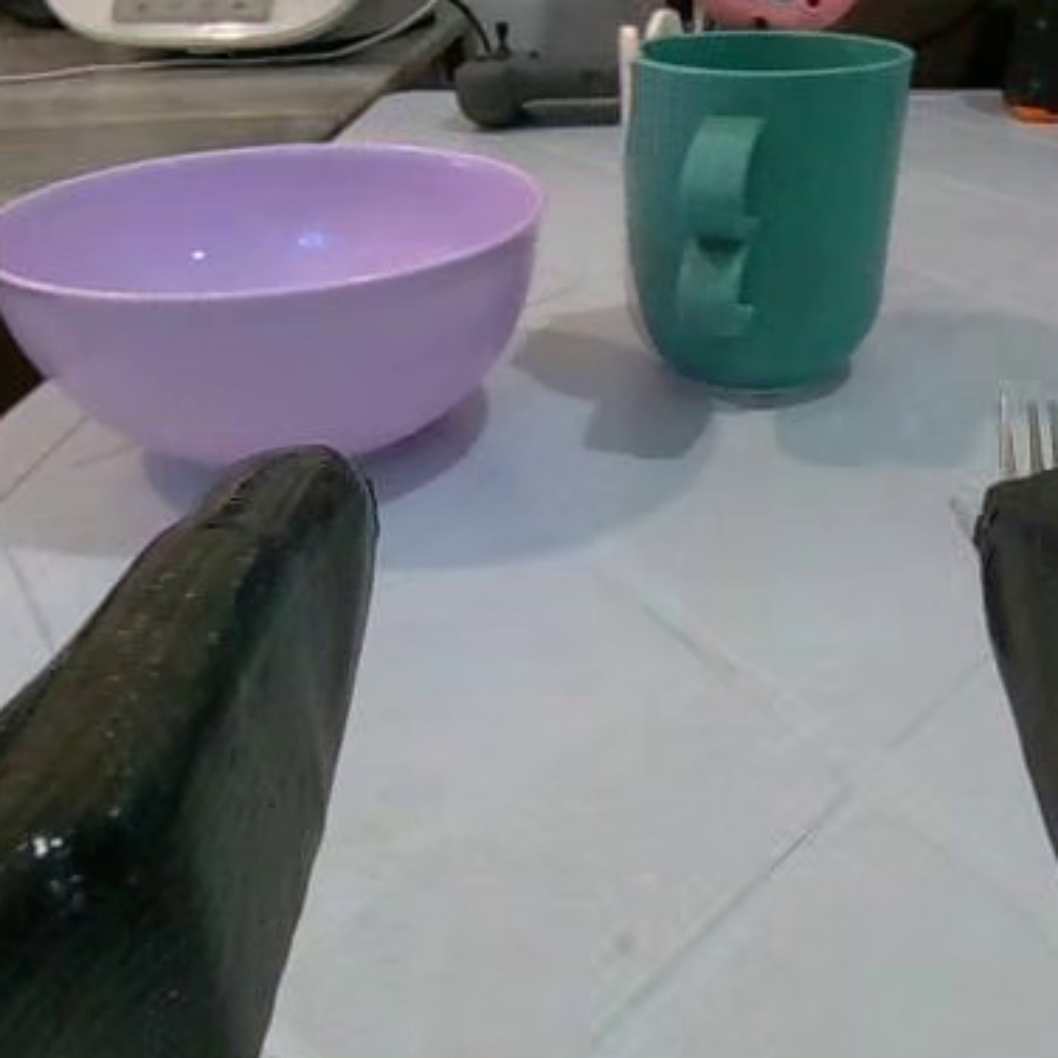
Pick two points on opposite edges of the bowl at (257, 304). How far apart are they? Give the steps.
Physical size ≈ 11.9 cm
Endpoints: (5, 320), (527, 287)
Apparent size = √((527 - 5)² + (320 - 287)²) = 523 px
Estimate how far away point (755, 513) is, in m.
0.282
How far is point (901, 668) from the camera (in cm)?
23.0
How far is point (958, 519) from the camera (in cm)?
28.1
